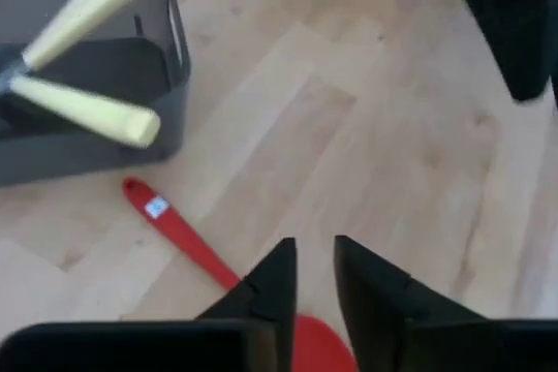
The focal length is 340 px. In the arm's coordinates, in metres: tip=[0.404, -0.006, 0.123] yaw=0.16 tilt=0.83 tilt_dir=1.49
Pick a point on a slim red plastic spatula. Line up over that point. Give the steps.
Slim red plastic spatula: pixel (202, 251)
Spot straight below the gripper: (249, 300)
Error right in the image ≈ -0.033 m
Error up in the image ≈ 0.028 m
Image right, in the arm's axes = (cos(yaw), sin(yaw)) = (cos(0.16), sin(0.16)) = (0.987, 0.159)
Image up, in the arm's axes = (-sin(yaw), cos(yaw)) = (-0.159, 0.987)
Move = error right × image right + error up × image up = -0.033 × (0.987, 0.159) + 0.028 × (-0.159, 0.987) = (-0.037, 0.022) m
Goal = tip + move = (0.404, -0.006) + (-0.037, 0.022) = (0.367, 0.016) m
Length of the move = √((-0.037)² + 0.022²) = 0.043 m
Lined up before moving (within 0.02 m)? 0.043 ≥ 0.02, so no
